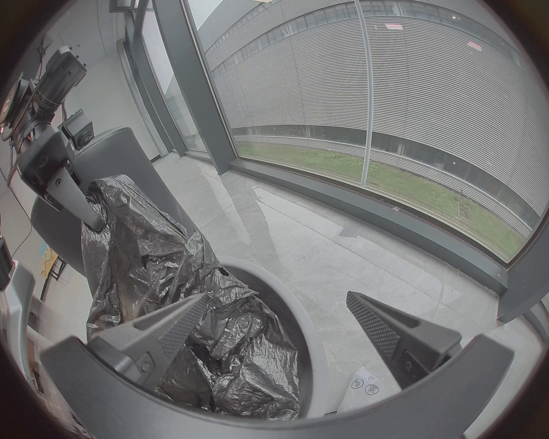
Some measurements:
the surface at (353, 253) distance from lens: 14.2 in
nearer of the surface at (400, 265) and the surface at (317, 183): the surface at (400, 265)
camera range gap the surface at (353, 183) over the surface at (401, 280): 7.5 in
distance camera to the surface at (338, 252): 14.8 in
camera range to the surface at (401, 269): 11.5 in
